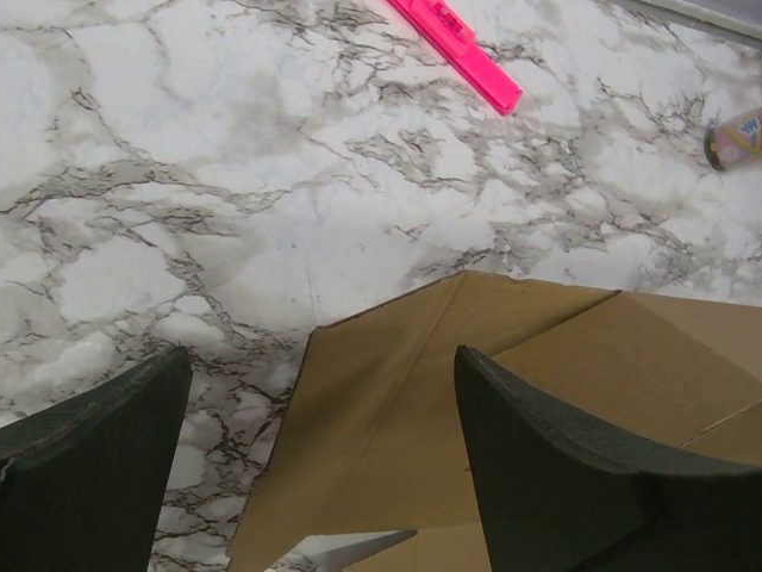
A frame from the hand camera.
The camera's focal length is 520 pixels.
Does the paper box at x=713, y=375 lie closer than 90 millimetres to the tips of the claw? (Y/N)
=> N
